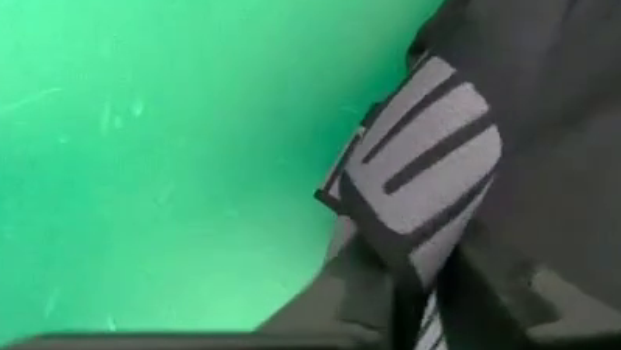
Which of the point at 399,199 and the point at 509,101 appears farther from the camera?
the point at 509,101

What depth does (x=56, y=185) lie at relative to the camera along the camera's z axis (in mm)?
197

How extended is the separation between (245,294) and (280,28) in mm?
101

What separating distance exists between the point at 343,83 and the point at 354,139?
0.021m

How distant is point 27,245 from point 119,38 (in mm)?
84

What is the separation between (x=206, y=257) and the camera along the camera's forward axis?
19.8cm

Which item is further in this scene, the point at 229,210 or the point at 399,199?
the point at 229,210

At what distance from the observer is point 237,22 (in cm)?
18.7

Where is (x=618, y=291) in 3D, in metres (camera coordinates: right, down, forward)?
(0.122, 0.046, 0.190)

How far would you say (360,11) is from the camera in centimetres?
18.5

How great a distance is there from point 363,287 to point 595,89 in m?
0.158

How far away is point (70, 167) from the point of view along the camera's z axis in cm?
19.6

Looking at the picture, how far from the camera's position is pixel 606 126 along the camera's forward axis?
0.599 ft

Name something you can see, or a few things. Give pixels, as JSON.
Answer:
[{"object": "grey striped band", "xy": [428, 167]}]

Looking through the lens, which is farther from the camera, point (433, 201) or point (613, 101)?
point (613, 101)

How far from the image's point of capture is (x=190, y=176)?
0.194m

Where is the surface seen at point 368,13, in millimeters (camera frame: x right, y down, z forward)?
(22, -61, 185)

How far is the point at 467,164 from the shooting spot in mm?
79
